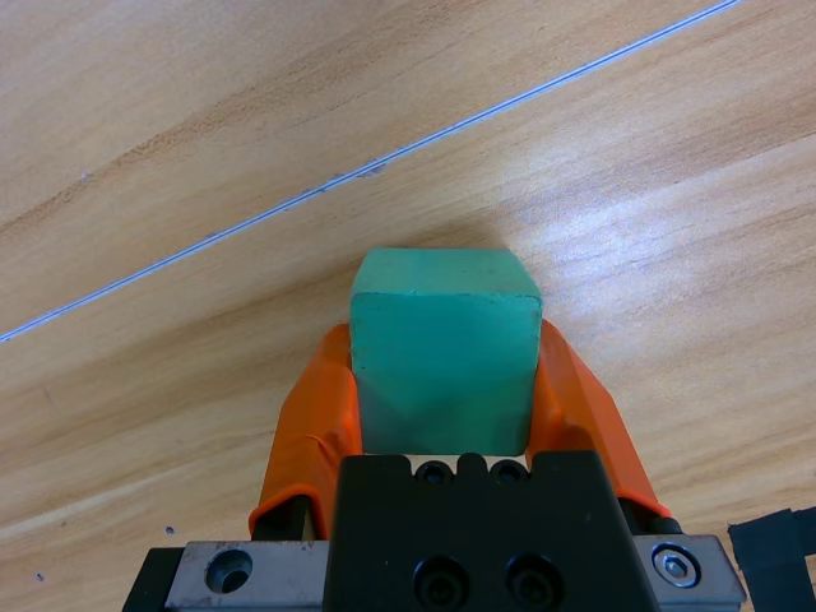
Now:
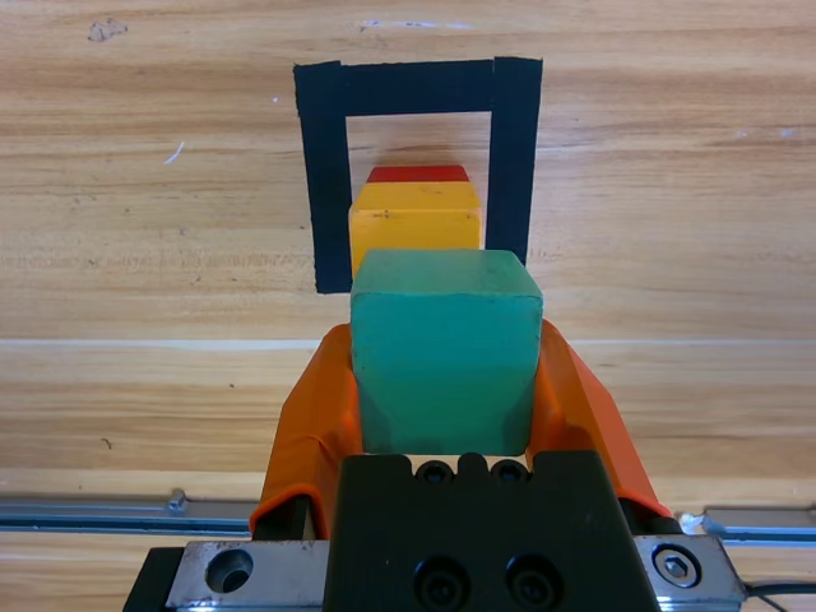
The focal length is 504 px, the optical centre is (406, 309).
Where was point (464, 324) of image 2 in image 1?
moved
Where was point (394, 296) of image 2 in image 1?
moved
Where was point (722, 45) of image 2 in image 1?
out of view
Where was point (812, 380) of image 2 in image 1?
out of view
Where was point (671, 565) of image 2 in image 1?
on the gripper
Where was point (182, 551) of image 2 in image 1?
on the gripper
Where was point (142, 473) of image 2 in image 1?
out of view
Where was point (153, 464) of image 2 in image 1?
out of view
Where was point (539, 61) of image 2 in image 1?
out of view
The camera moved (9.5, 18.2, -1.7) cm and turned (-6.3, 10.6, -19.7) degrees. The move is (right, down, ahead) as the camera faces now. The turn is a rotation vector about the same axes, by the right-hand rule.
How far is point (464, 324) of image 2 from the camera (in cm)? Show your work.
In image 1: it moved, so can't triangulate
Estimated depth ≈ 11.0 cm
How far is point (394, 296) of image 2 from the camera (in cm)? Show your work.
In image 1: it moved, so can't triangulate
Estimated depth ≈ 10.8 cm
